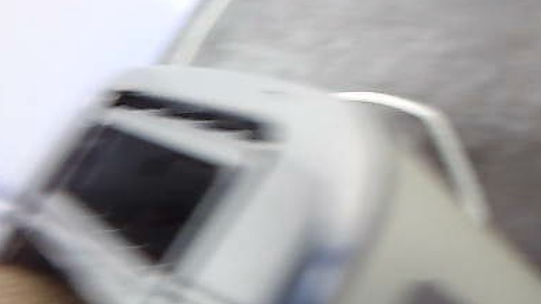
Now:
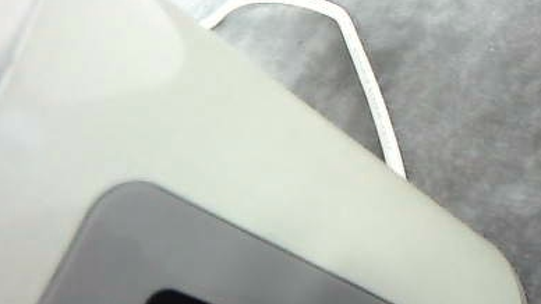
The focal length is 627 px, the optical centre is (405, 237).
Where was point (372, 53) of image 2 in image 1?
[464, 151]
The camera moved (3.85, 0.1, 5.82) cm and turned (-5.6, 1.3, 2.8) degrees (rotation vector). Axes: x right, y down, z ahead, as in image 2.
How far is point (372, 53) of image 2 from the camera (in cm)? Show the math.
Match in image 1: (464, 151)
Lens distortion: small
Corrected for the turn = (464, 151) rotated by (5.6, -1.3, -2.8) degrees = (445, 85)
Shift in x = 445 - 372 = 73 px
Pixels from centre = 445 - 405 = 40 px
Depth = (focal length * move right - pixels from centre * move ahead) / shift = (627 * 3.85 - 40 * 5.82) / 73 = (2413.95 - 232.8) / 73 = 2181.15 / 73 = 29.9 cm
